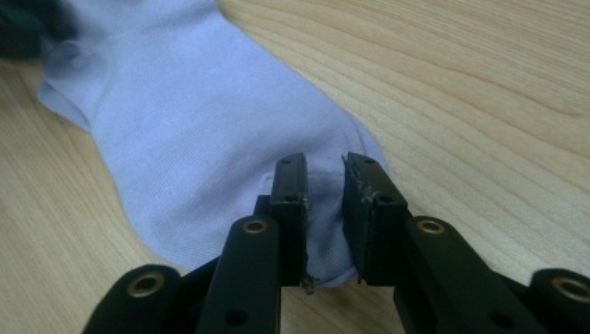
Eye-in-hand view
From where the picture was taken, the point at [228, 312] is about 4.9 cm away.
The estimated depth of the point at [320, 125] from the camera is 10.6 cm.
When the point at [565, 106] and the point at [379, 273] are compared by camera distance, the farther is the point at [565, 106].
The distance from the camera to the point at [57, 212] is 12.9 cm.
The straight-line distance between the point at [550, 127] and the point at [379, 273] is 9.5 cm.
